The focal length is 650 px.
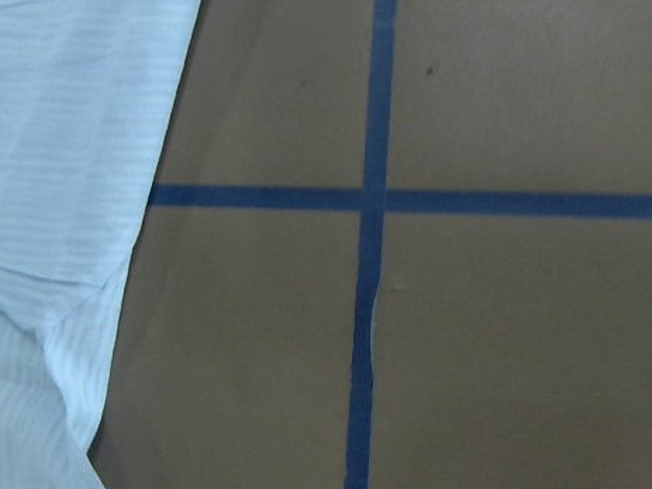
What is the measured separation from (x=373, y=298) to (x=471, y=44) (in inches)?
4.53

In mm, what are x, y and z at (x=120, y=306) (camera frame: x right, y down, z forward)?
(-90, 27, 284)

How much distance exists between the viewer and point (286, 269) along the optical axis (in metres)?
0.277

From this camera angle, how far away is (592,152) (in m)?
0.264

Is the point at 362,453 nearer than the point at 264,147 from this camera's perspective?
Yes

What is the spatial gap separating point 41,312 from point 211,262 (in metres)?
0.076

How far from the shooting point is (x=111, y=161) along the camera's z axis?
286 millimetres

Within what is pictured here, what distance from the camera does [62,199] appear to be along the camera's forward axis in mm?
292

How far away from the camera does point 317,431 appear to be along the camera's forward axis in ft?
0.867

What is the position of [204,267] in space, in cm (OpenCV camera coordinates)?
(-5.3, 1.0, 28.3)

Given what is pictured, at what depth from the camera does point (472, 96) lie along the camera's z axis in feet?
0.905

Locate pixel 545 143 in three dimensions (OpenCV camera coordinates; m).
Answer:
(0.090, -0.041, 0.268)

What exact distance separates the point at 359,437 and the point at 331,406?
0.055ft

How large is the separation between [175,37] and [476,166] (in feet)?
0.459

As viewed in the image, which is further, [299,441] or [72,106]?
[72,106]

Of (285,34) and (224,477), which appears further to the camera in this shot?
(285,34)

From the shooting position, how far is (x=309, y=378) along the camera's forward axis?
268 millimetres

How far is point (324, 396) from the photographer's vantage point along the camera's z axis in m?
0.266

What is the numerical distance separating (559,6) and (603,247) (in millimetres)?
103

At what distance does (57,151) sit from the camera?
0.979 feet

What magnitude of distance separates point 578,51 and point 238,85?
14.5 cm
